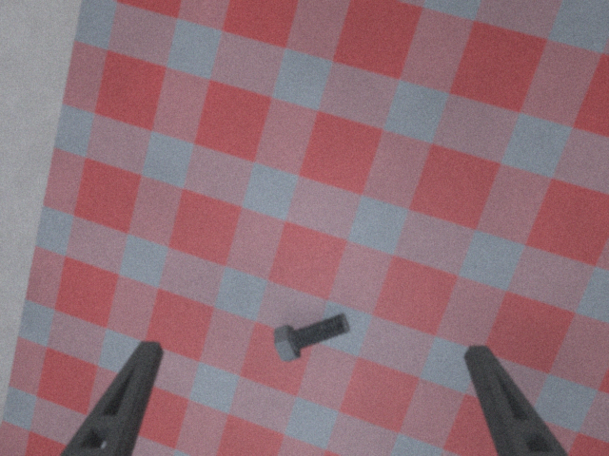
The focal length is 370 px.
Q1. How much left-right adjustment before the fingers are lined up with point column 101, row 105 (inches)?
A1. left: 3.3

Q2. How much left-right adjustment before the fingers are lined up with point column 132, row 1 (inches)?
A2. left: 2.7

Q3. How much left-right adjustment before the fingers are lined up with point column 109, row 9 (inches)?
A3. left: 3.1

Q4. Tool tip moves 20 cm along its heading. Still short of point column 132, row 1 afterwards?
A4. No.

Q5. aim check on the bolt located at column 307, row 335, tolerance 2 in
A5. Yes.

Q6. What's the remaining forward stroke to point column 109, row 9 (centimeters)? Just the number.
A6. 10.2

